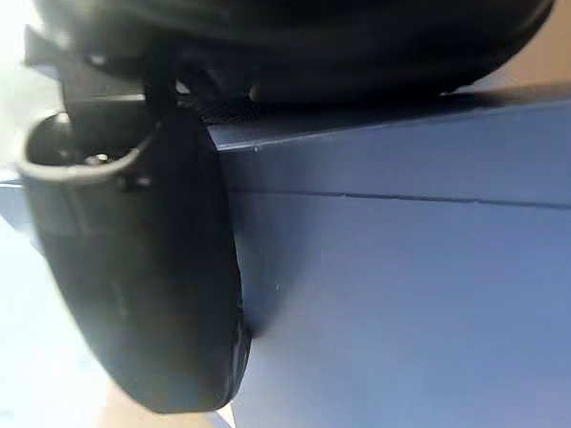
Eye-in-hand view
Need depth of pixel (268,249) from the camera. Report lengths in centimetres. I'd say 6.9 centimetres.
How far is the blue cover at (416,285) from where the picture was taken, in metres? It's about 0.051 metres away.
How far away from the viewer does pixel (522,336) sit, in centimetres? Estimated at 4.5 centimetres.
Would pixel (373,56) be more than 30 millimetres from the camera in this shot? Yes
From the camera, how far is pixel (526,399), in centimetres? Depth: 5.0 centimetres.
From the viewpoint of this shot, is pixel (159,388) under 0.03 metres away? No
